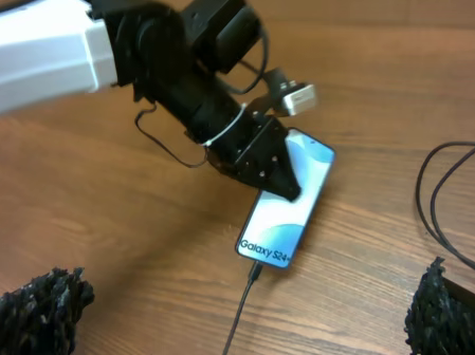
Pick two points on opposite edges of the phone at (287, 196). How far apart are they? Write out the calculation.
Real size ≈ 16.4 cm
Edges: (260, 261), (312, 138)
Size in pixels = √((312 − 260)² + (261 − 138)²) = 134 px
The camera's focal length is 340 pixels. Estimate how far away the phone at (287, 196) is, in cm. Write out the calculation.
Depth = focal length × real size / size in pixels = 340 × 16.4 / 134 = 41.6 cm
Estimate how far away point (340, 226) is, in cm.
47.4
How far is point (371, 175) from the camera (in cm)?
49.8
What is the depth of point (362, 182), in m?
0.50
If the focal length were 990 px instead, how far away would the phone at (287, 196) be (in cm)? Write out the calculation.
Depth = focal length × real size / size in pixels = 990 × 16.4 / 134 = 121.2 cm
